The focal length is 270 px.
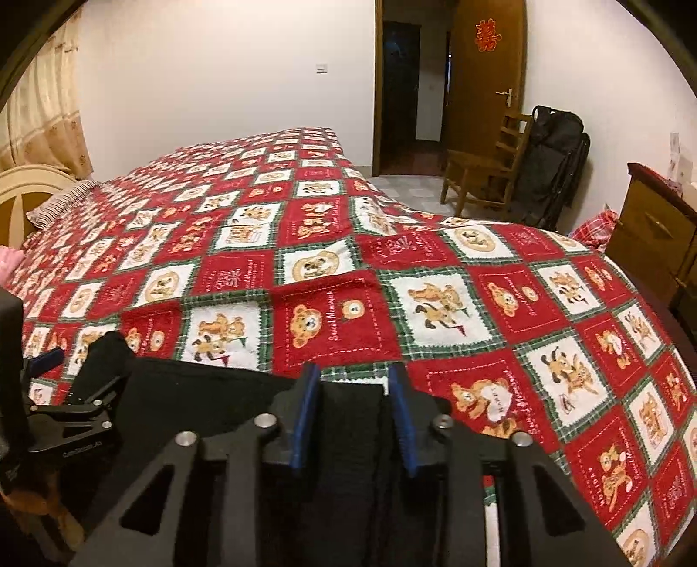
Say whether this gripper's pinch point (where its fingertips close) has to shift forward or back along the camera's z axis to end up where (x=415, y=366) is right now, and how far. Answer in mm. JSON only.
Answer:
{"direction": "forward", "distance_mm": 43}

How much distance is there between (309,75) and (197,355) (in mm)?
2303

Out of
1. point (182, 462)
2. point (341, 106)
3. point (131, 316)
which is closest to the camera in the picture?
point (182, 462)

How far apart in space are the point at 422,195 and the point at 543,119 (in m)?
1.19

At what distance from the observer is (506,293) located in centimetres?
23.6

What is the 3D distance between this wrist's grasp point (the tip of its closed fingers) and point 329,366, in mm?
47

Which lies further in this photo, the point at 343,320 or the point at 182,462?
the point at 343,320

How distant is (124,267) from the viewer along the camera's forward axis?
0.998 feet

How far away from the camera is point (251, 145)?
2.752 feet

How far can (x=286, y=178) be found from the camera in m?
0.50

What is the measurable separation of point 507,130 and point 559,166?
59.0 cm

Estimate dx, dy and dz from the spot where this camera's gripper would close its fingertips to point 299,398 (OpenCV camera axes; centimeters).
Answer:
(-1.9, -0.2, -4.1)

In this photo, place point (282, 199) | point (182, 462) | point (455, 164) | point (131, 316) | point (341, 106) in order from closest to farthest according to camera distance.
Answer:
point (182, 462)
point (131, 316)
point (282, 199)
point (455, 164)
point (341, 106)

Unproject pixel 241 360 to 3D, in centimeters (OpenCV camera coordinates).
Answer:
(-8.6, 4.7, 19.4)

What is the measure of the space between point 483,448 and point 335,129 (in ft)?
7.86

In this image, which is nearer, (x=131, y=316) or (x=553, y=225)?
(x=131, y=316)

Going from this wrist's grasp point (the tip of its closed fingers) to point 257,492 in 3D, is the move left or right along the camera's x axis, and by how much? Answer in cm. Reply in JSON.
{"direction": "left", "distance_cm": 2.3}

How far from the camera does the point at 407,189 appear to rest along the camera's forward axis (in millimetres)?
2120

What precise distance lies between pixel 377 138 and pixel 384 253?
2.27 meters

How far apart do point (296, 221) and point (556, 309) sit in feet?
1.14

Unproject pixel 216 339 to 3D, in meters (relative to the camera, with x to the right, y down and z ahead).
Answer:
(-0.116, 0.033, 0.208)

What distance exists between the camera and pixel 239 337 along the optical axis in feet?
0.69

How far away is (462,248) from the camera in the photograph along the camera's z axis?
277 millimetres

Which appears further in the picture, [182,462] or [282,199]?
[282,199]

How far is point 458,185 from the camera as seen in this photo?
1608mm

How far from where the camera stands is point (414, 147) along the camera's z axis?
3450 mm

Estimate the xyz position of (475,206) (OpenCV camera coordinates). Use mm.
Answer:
(926, -702, 1773)
